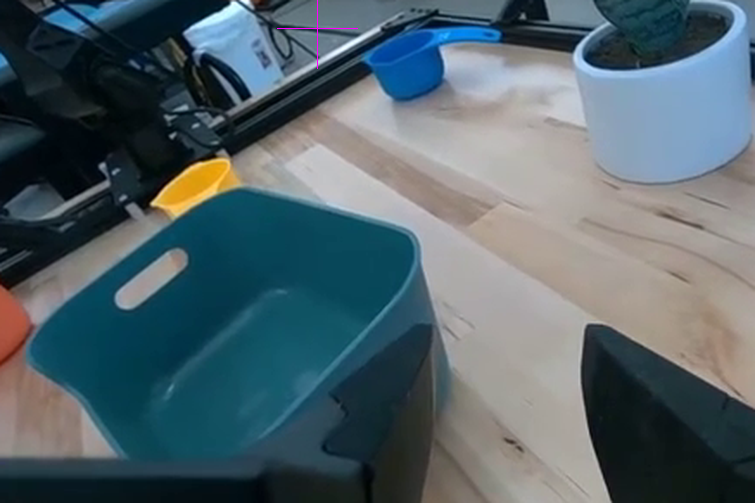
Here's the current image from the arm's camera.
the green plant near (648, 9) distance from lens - 309 mm.
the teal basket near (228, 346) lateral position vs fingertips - Left by 158 mm.
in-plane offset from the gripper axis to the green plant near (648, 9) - Right by 94 mm, up by 74 mm.
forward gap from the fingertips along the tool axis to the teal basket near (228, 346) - 219 mm.
